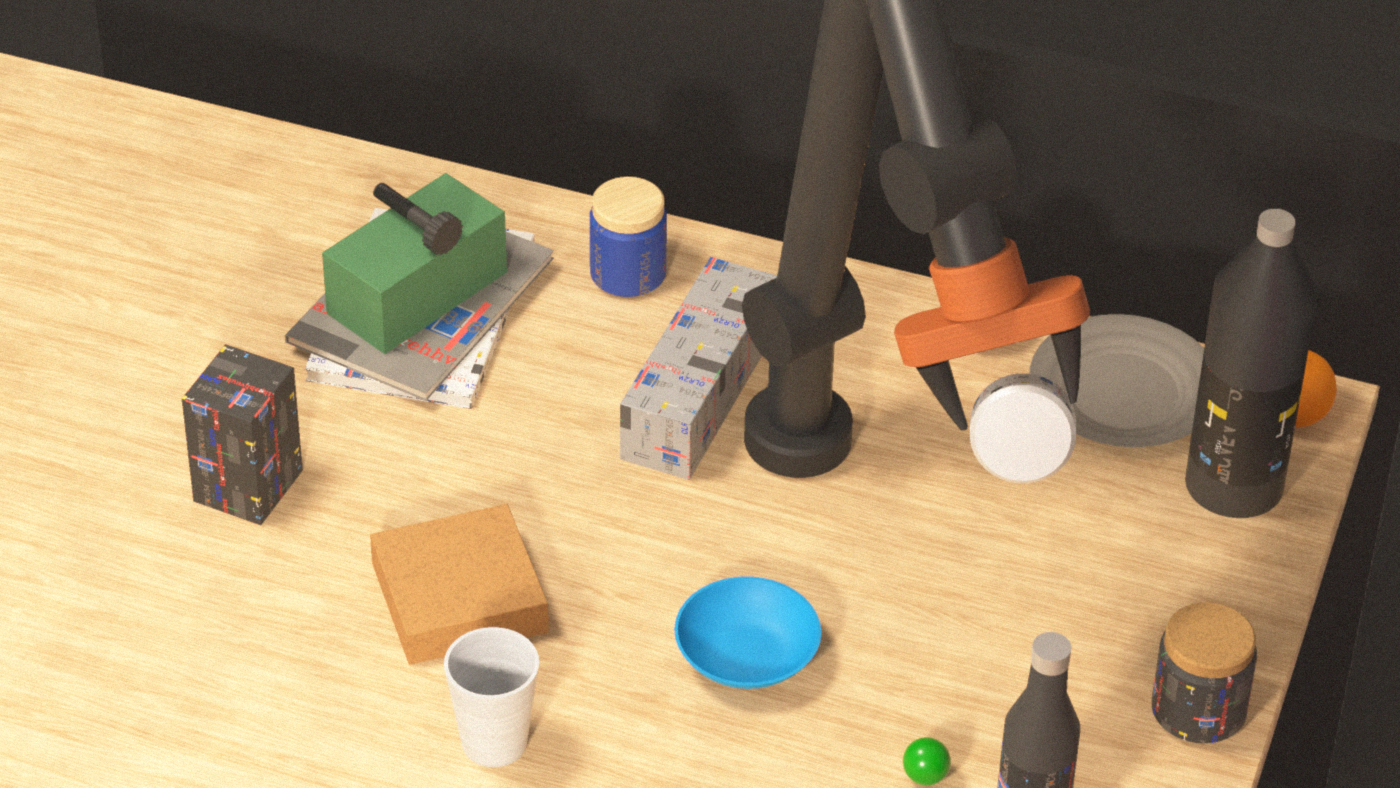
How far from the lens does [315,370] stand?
3.389 metres

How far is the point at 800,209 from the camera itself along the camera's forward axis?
10.208ft

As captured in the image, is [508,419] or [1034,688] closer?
[1034,688]

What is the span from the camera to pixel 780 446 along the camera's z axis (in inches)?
129.90

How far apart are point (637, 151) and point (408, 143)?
0.265 meters

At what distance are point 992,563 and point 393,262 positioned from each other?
0.605m

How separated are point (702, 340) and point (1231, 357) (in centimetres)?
48.2

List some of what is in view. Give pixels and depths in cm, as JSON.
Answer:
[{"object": "can", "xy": [1023, 428], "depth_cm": 298.7}, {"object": "box", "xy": [407, 275], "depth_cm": 335.4}]

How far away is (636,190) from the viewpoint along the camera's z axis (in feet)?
11.327

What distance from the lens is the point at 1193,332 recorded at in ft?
12.294

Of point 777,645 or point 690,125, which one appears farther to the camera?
point 690,125

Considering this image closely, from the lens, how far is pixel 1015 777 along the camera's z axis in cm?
294.3

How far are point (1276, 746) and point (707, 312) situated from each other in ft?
3.527

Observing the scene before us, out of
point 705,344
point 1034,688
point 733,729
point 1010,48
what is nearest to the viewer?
point 1034,688

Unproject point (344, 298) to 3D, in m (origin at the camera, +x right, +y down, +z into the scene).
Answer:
(-0.323, -0.087, 3.389)

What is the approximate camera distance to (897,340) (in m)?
2.972

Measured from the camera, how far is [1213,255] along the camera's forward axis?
144.53 inches

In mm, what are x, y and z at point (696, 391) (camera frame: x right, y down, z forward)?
(-3, -2, 3297)
